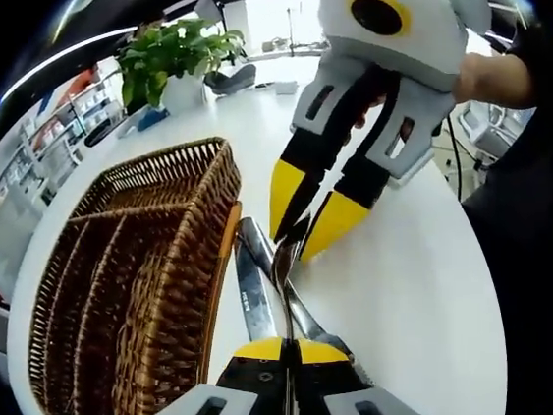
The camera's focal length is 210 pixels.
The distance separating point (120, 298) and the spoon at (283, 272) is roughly 0.145 m.
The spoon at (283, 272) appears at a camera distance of 0.132 m.
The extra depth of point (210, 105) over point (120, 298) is 0.372 m.
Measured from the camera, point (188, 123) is 0.431 m away.
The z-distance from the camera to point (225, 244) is 0.166 m.
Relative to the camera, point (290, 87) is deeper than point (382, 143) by 0.363 m.
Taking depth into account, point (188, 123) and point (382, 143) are 0.460 m apart.
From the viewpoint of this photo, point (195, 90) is 0.507 m away.
